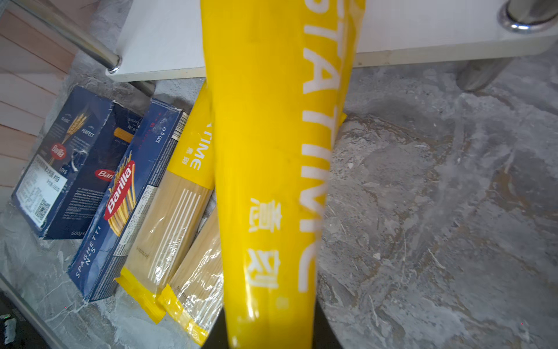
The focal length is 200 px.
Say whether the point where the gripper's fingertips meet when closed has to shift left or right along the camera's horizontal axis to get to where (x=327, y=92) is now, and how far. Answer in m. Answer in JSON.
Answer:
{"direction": "right", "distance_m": 0.019}

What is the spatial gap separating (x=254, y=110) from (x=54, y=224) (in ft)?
1.172

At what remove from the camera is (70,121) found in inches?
12.28

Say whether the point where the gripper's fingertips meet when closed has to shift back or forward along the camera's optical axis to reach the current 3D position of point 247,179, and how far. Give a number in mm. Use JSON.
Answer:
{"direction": "back", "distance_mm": 31}

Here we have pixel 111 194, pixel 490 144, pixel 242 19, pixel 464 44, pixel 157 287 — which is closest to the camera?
pixel 242 19

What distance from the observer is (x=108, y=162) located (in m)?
0.292

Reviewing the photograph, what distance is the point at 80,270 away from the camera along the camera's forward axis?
0.882 ft

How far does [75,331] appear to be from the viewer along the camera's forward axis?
293mm

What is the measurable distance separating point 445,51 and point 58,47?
0.820 meters

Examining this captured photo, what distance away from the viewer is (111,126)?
0.281 meters

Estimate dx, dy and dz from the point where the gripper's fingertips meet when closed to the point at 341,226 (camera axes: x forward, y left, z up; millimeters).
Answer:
(109, -76, -2)

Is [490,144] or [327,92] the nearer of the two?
[327,92]

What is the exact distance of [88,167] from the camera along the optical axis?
275 mm

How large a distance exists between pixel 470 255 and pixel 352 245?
9.2cm

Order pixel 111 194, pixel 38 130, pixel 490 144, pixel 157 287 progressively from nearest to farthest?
pixel 490 144 → pixel 157 287 → pixel 111 194 → pixel 38 130

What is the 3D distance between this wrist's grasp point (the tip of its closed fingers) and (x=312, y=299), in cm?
3.2

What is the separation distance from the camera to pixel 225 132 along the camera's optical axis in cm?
6.8

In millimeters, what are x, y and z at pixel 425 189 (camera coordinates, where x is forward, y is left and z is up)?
(186, -151, -15)

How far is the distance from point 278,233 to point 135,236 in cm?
29.9

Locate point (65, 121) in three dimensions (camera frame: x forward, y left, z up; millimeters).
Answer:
(318, 331, 78)

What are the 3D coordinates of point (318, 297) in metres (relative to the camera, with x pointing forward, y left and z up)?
(0.077, -0.020, -0.047)

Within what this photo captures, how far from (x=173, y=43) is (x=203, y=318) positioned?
318 millimetres

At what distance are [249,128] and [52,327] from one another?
48.8 centimetres

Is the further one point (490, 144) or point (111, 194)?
point (111, 194)

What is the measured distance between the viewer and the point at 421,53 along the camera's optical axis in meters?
0.159

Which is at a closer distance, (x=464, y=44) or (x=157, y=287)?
(x=464, y=44)

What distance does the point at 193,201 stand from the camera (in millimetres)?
246
